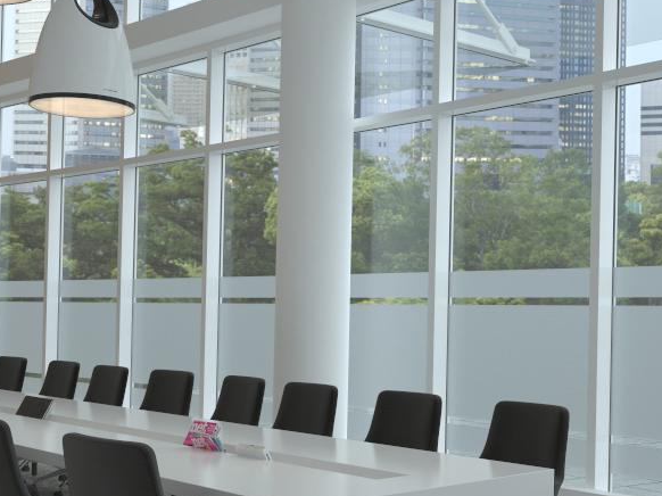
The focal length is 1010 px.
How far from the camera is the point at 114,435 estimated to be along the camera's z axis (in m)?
5.28

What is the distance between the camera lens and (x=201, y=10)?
10.4m

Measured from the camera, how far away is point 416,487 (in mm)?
3812

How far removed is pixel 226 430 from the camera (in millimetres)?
5605

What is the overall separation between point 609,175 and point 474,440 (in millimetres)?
2413

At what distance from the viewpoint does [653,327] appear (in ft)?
23.1

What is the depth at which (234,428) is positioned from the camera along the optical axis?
18.8 ft

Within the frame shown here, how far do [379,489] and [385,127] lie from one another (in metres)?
5.81

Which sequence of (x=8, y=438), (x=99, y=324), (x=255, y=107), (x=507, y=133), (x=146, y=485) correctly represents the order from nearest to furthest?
(x=146, y=485)
(x=8, y=438)
(x=507, y=133)
(x=255, y=107)
(x=99, y=324)

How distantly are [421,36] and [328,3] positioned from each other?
87cm

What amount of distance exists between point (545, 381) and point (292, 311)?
2.22 metres

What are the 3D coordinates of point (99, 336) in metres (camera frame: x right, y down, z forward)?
(-2.83, 1.08, 12.33)

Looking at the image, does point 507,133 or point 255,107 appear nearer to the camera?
point 507,133

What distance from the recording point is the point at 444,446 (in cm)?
842

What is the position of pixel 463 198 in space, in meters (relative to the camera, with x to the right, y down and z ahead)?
(1.11, -0.41, 8.46)

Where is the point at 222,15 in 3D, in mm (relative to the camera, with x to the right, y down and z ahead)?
(-1075, -2296, 10157)

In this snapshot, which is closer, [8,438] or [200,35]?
[8,438]

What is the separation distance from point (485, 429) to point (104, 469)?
5.32 metres

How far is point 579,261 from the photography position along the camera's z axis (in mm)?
7566

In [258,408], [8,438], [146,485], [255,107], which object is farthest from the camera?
[255,107]

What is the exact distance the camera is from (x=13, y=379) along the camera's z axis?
9009 millimetres

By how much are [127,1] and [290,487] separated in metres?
9.38

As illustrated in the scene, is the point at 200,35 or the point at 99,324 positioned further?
the point at 99,324
